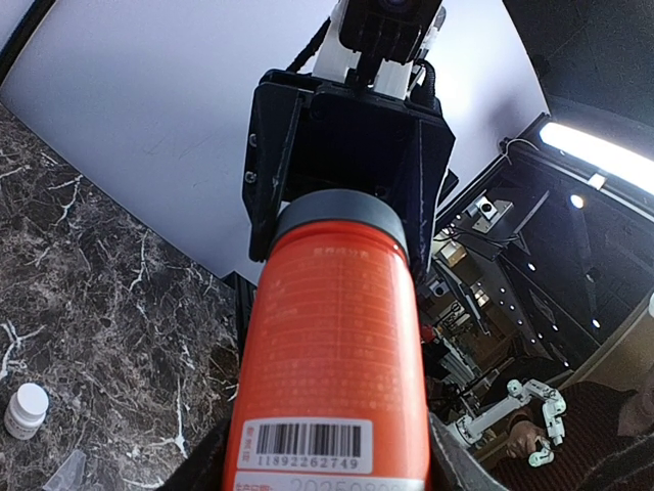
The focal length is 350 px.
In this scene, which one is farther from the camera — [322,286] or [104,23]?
[104,23]

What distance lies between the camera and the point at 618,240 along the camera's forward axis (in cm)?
279.6

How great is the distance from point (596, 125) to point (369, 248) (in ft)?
9.997

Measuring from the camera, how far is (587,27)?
191.9 cm

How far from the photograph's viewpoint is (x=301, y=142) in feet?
0.578

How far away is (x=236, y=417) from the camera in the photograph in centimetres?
7.2

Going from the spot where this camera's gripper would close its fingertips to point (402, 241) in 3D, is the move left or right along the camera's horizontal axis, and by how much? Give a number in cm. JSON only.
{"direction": "right", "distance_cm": 2.5}

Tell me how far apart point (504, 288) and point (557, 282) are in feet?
4.423

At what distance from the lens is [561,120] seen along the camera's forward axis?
0.634 metres

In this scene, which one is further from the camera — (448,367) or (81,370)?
(448,367)

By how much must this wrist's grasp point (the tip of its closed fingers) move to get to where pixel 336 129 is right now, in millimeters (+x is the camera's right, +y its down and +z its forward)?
(7, -113, 77)

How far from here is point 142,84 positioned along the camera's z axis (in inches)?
22.78

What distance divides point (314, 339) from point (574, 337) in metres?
6.137

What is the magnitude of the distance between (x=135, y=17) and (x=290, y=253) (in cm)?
69.7

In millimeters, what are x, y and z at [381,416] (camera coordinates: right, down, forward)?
(13, 34, 64)

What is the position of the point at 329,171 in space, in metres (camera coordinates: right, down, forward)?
(0.006, -0.041, 0.188)

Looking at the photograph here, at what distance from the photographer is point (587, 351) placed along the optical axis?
4192mm

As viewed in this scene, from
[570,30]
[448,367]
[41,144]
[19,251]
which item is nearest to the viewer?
[19,251]

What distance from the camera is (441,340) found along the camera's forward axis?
156.97 inches

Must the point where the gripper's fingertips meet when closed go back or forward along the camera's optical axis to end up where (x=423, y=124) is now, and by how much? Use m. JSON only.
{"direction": "forward", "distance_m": 0.065}

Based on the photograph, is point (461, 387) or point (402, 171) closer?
point (402, 171)

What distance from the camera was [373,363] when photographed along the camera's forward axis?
0.073 metres

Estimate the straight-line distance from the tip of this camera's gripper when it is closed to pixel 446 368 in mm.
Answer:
4306

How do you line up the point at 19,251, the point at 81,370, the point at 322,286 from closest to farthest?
the point at 322,286, the point at 81,370, the point at 19,251

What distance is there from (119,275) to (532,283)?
602.9 centimetres

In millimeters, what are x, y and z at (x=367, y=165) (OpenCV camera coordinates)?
(26, -44, 183)
